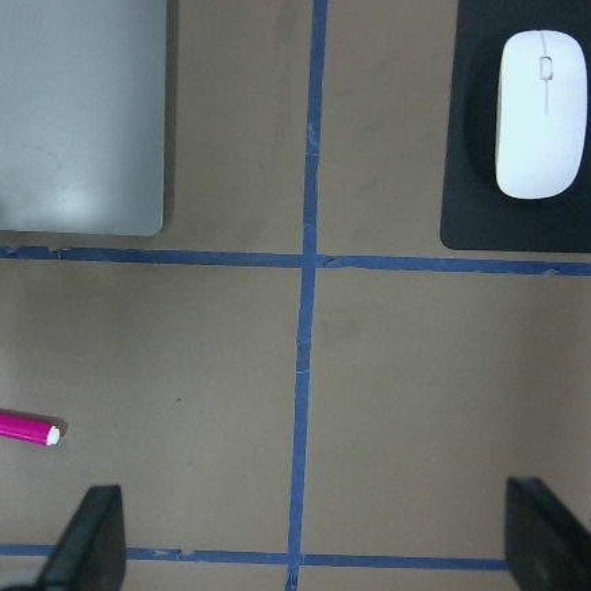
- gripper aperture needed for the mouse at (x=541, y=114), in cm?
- I'd estimate 5.9 cm.
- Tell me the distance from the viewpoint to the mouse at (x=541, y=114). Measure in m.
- It's about 0.417 m away.
